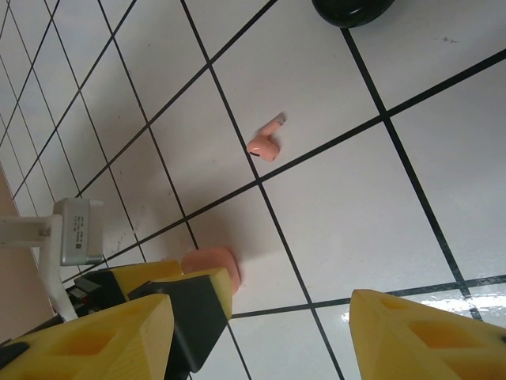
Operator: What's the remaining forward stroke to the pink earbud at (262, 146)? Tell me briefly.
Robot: The axial distance from the jaws to the pink earbud at (262, 146) is 13.8 cm.
